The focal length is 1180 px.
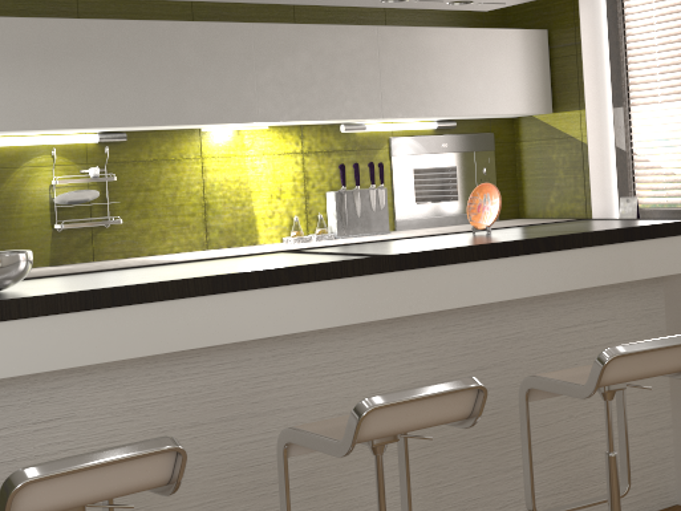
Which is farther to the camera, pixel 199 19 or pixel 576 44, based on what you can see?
pixel 576 44

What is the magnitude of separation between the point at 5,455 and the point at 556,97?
3.60 metres

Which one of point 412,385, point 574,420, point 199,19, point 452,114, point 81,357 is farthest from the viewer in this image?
point 452,114

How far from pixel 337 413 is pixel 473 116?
7.70 ft

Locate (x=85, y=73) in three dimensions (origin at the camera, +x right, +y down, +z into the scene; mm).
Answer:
(-996, -715, 4665)

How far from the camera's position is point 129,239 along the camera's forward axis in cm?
514

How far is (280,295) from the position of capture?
346cm

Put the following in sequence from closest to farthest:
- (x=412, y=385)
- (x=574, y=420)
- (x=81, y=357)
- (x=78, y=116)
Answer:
(x=81, y=357) → (x=412, y=385) → (x=574, y=420) → (x=78, y=116)

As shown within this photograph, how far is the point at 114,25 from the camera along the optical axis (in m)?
4.72

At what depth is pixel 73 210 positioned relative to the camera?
5004 millimetres

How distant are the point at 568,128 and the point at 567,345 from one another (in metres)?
1.87

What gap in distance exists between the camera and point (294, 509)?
12.3ft

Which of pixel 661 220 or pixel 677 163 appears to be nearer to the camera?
pixel 661 220

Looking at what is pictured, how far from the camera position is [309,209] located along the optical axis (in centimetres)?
560

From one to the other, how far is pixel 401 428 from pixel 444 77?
2.92 m

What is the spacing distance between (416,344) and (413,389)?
40.8 inches

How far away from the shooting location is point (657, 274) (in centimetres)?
429

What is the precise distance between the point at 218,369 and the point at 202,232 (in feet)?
5.91

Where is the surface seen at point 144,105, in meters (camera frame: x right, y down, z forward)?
(-0.79, -0.61, 4.80)

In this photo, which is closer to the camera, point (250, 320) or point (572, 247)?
point (250, 320)

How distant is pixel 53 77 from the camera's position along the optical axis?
181 inches

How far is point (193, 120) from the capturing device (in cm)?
491

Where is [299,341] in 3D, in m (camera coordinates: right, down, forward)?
(-0.13, 0.27, 3.73)
